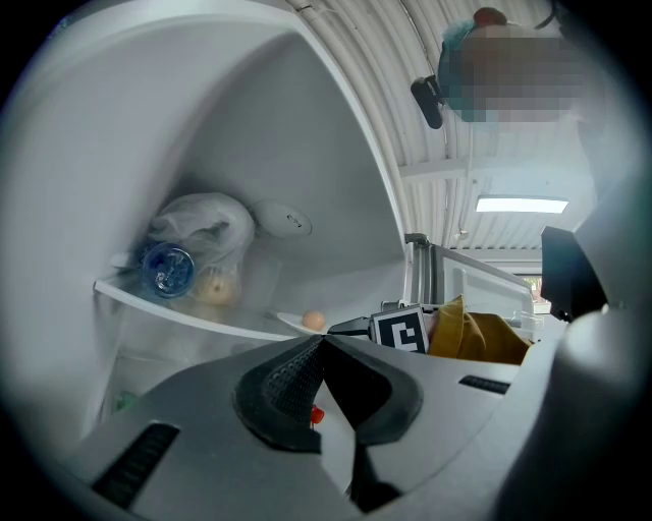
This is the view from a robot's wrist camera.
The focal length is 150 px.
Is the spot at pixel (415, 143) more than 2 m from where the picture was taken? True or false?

False

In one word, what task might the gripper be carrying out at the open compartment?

Grasping

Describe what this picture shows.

A wrist-view camera looks past dark gripper jaws into an open white fridge-like compartment holding a plastic bag, a blue round object and a small egg-like object, with a person with a blurred face and a corrugated ceiling beyond.

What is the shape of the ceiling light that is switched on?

The ceiling light is a long rectangle.

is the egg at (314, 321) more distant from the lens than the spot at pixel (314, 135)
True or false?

True

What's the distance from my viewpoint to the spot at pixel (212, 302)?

0.271 m

